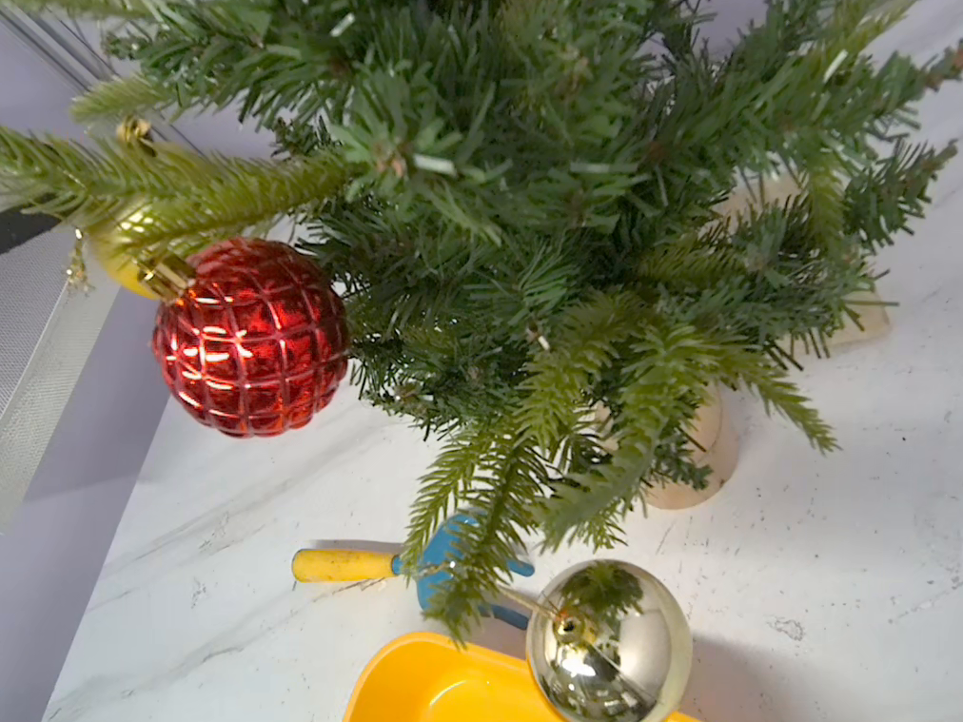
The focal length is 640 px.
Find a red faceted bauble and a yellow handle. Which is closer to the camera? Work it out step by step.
Red faceted bauble: at (249, 341), depth ≈ 18.2 cm
Yellow handle: at (319, 563), depth ≈ 52.7 cm
Depths: 18.2 < 52.7
Closer: red faceted bauble
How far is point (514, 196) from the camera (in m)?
0.151
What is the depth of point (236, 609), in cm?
58.3
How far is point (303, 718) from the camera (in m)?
0.496
